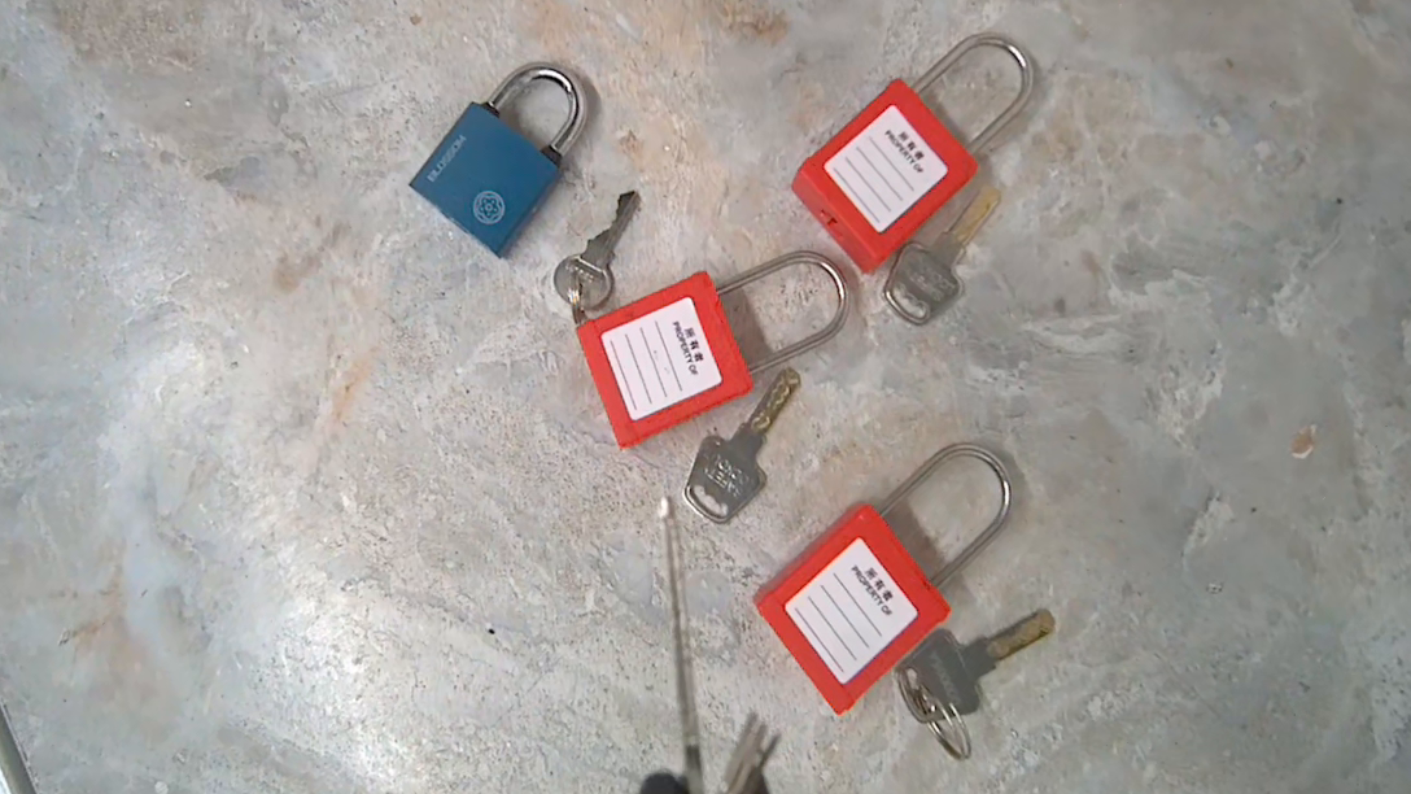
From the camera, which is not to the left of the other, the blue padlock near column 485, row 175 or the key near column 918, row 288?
The key.

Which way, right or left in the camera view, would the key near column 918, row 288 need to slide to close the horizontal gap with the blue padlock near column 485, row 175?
Left.

